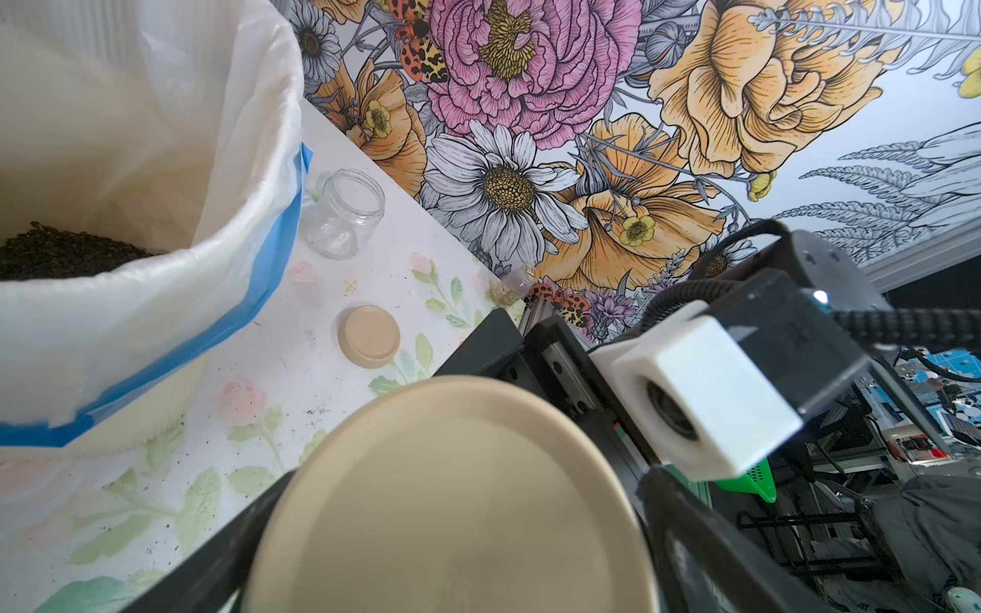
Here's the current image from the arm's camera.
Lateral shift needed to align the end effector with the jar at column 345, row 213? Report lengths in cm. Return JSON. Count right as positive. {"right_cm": -17.6}
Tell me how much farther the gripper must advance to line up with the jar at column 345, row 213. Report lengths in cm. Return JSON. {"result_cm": 38.5}
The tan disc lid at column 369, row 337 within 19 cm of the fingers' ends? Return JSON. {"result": false}
